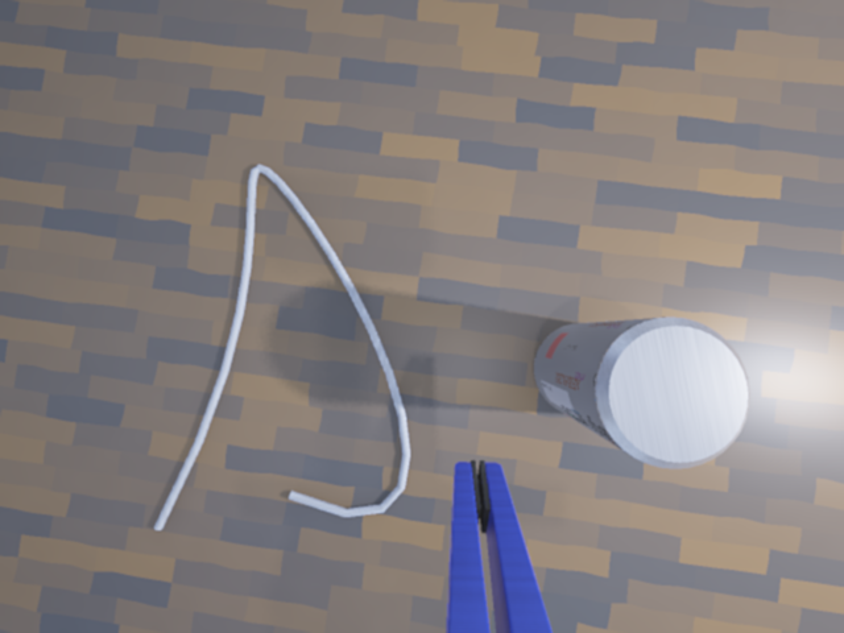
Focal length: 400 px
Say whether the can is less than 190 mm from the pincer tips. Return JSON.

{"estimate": true}

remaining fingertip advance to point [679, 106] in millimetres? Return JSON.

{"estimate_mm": 270}

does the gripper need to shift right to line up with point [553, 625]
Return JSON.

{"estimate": true}

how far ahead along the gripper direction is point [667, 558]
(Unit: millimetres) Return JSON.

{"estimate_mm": 73}

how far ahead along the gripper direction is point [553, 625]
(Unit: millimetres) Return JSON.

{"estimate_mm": 45}

